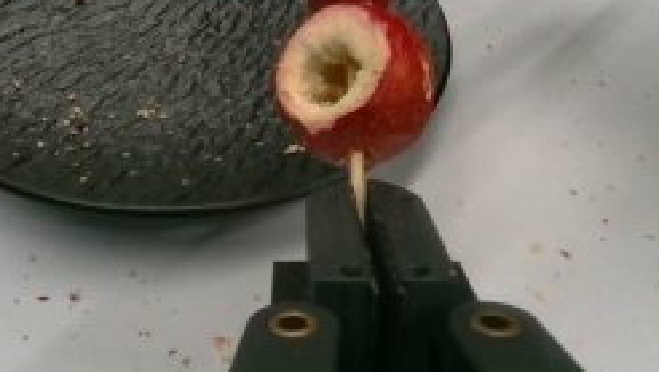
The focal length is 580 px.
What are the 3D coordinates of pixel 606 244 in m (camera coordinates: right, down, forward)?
(0.094, 0.020, 0.202)

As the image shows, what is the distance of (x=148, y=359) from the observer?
0.155 meters

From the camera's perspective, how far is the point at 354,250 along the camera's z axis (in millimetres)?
85

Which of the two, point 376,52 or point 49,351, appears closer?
point 376,52

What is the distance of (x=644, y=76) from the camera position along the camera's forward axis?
27.1cm

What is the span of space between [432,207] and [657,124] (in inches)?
4.56

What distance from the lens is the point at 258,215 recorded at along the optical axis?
0.629ft

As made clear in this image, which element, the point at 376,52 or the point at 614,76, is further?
the point at 614,76

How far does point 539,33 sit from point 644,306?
148 millimetres

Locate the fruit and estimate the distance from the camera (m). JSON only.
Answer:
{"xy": [392, 108], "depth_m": 0.091}

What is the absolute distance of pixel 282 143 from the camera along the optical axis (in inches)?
7.64

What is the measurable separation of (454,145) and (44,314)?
6.02 inches

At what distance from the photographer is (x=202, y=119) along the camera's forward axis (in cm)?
20.3

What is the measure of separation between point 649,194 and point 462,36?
0.107 metres

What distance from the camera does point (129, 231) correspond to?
0.181 metres

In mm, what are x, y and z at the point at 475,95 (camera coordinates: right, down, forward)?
(61, -38, 248)

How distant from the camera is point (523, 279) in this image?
0.188 meters
